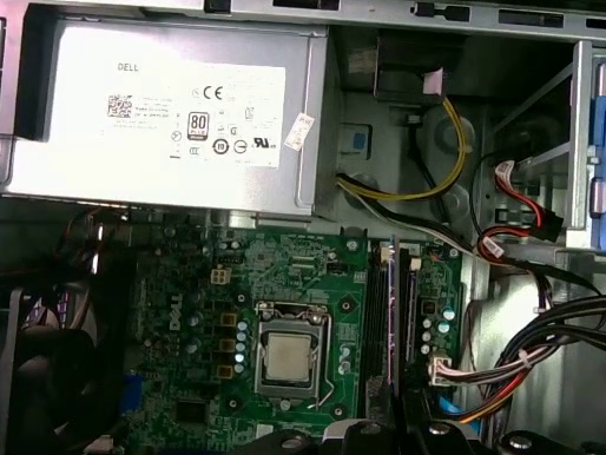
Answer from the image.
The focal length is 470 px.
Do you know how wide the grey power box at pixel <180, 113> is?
Approximately 7.8 cm.
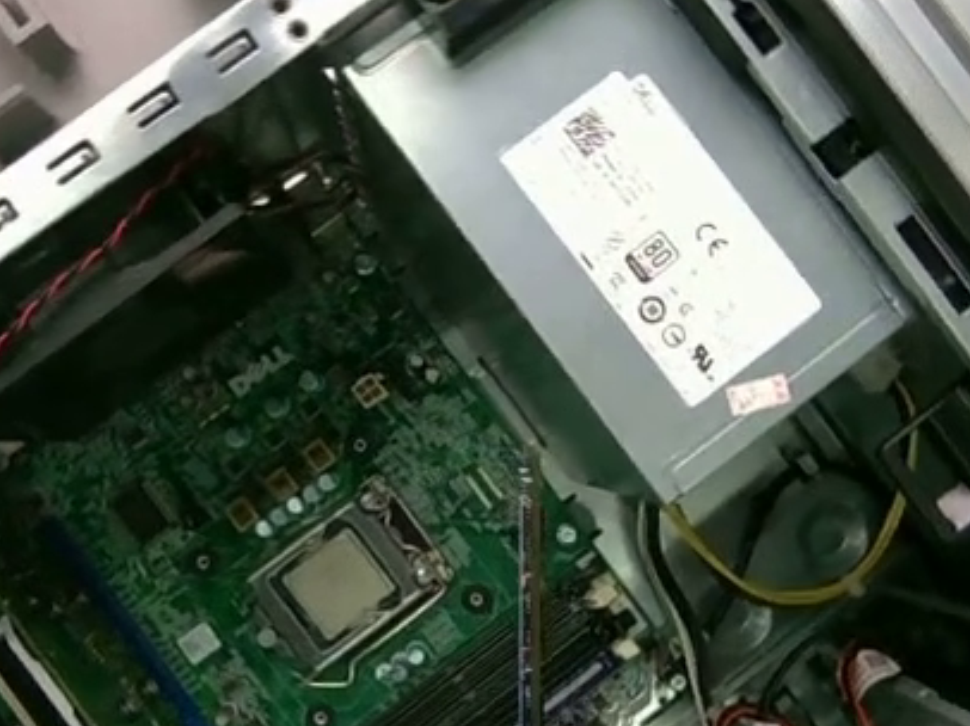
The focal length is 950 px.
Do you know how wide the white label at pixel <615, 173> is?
Approximately 4.2 cm.
